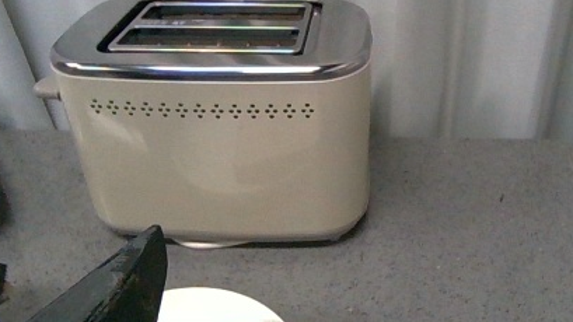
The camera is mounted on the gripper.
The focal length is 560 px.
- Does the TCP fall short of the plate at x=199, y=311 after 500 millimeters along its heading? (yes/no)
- no
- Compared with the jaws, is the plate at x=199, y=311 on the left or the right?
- left
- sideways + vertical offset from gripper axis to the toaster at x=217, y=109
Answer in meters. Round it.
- left: 0.10 meters, down: 0.13 meters
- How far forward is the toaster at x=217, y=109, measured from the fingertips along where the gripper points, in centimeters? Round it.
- around 29 centimeters
